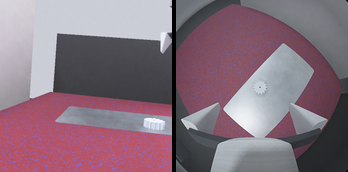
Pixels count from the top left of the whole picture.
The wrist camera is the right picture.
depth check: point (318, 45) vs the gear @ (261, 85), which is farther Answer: Point (318, 45) is the more distant one.
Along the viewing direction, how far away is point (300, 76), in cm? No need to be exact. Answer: It's 32 cm away.
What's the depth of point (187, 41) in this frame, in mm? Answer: Roughly 313 mm.
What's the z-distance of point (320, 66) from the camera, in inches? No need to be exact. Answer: 13 in, roughly.
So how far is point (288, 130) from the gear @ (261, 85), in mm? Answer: That's roughly 225 mm.
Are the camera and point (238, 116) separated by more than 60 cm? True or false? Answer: False.
